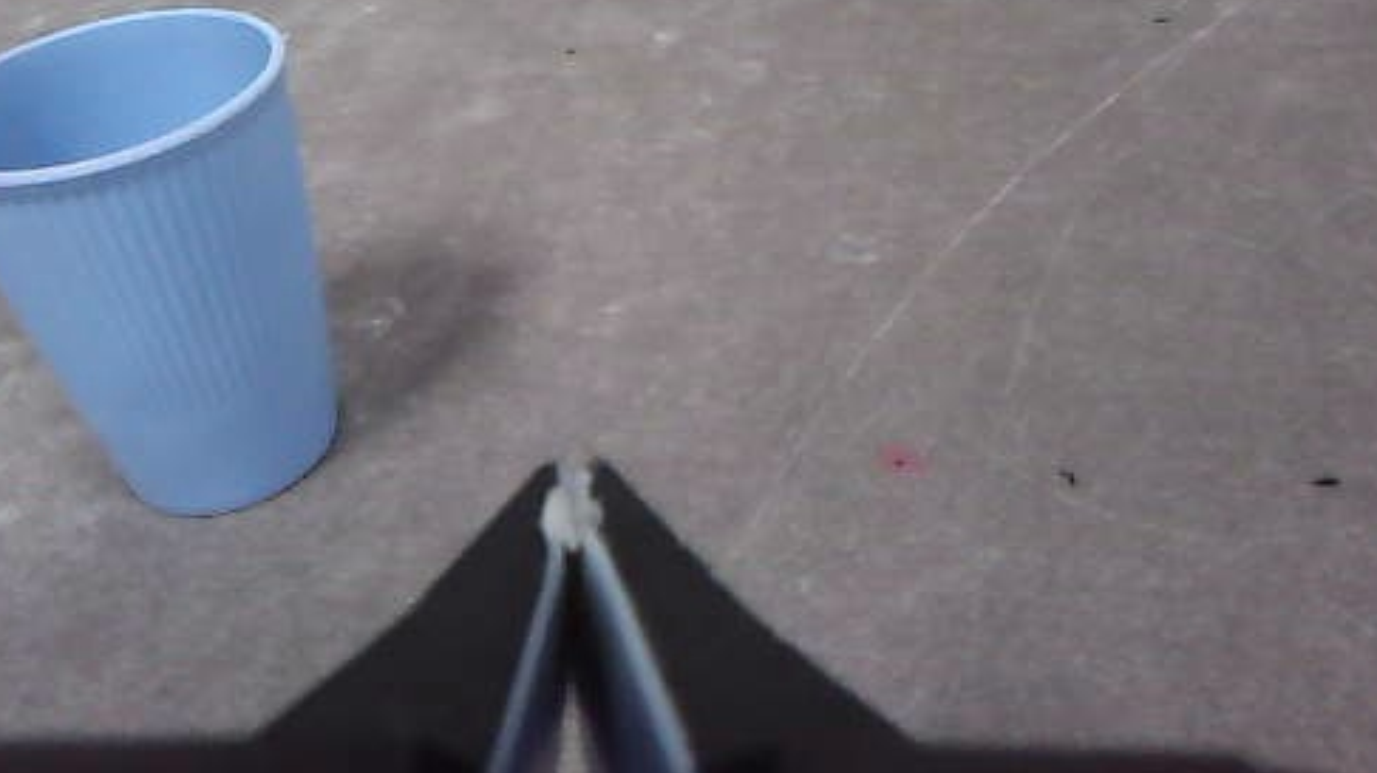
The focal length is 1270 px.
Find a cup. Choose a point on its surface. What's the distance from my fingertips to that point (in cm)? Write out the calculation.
Where the fingertips would meet: at (573, 494), depth ≈ 13.4 cm
Cup: at (114, 165), depth ≈ 25.2 cm
Ahead = object depth - fingertip depth = 25.2 - 13.4 = 11.8 cm
Right of the fingertips ≈ -9.0 cm
Down from the fingertips ≈ -4.2 cm
Straight-line distance = √(ahead² + right² + down²) = √(11.8² + (-9.0)² + (-4.2)²) = 15.4 cm
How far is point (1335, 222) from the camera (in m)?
0.356
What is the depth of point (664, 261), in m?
0.389
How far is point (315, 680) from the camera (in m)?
0.275
